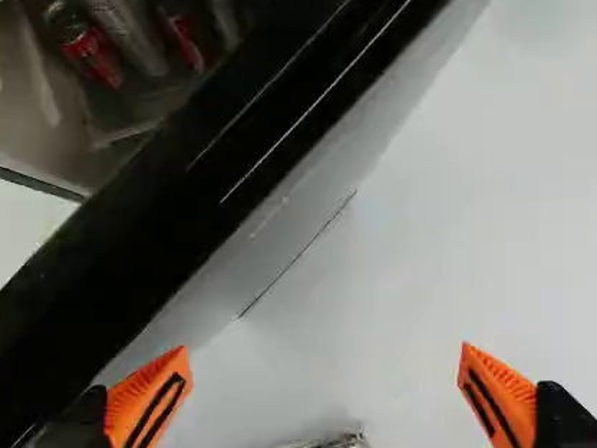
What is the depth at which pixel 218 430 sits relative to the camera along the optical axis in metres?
0.837

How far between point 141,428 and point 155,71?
1.589 ft

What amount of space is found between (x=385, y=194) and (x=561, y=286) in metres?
0.565

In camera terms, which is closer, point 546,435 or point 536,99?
point 546,435

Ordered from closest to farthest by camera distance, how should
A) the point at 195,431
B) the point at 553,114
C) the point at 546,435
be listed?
the point at 546,435, the point at 195,431, the point at 553,114

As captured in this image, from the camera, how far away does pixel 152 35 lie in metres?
0.467

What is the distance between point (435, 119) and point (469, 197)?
0.232 meters

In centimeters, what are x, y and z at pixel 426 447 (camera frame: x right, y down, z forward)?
(35.1, 60.9, 83.1)

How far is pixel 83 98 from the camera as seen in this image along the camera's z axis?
0.520 metres

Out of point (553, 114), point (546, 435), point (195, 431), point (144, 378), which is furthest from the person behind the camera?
point (553, 114)

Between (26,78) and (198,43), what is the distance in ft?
0.642

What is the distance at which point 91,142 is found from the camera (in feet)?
1.661

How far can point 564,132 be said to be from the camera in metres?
0.959

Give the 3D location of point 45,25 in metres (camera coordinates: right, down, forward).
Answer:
(-0.294, -0.228, 0.456)

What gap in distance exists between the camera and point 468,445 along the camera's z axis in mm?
831

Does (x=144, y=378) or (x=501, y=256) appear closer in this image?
(x=144, y=378)

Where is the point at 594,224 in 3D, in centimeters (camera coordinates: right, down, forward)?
(84.2, -0.1, 92.0)

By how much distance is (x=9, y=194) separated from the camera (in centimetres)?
92.9

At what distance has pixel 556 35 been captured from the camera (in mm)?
1005

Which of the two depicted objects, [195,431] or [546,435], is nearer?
[546,435]

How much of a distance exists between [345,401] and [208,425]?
1.192 feet

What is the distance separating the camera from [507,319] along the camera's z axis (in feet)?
2.897

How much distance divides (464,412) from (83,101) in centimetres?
106.2
